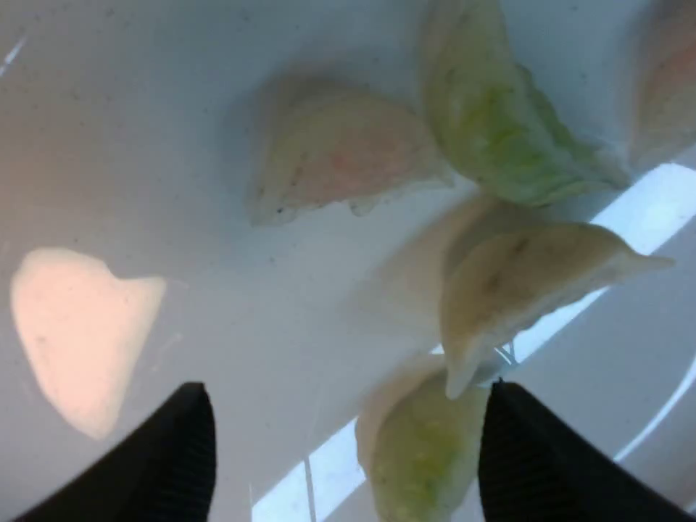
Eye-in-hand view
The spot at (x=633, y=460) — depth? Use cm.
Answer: 21.1 centimeters
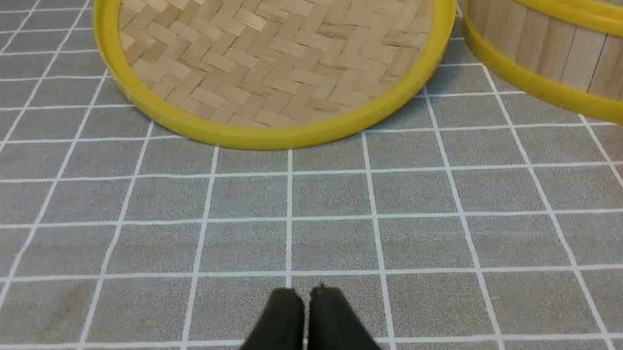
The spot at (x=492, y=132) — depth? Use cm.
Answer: 38.1 centimeters
